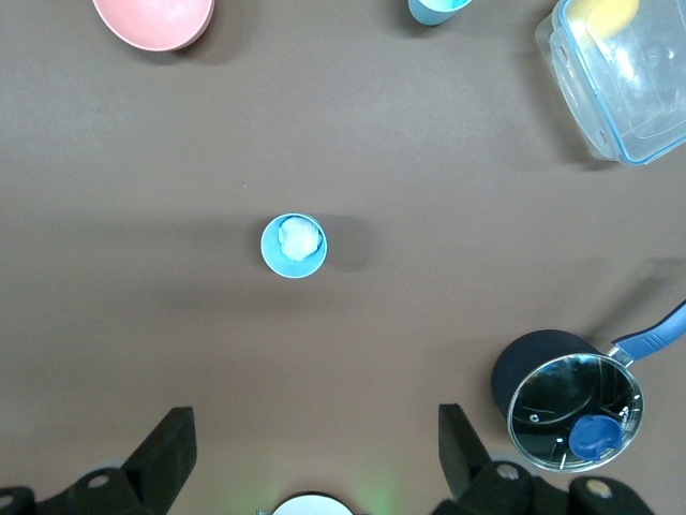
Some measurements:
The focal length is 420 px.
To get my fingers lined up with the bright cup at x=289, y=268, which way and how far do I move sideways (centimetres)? left by 5.8 centimeters
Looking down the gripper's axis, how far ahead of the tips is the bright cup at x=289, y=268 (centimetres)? approx. 38.2 centimeters
